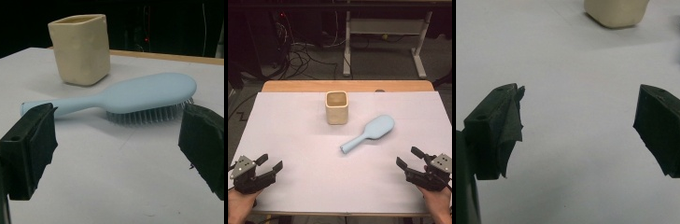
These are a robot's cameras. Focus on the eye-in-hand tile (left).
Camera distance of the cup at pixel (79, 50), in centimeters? 31.9 centimeters
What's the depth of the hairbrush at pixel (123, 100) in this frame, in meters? 0.233 meters
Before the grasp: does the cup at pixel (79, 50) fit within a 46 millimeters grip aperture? no
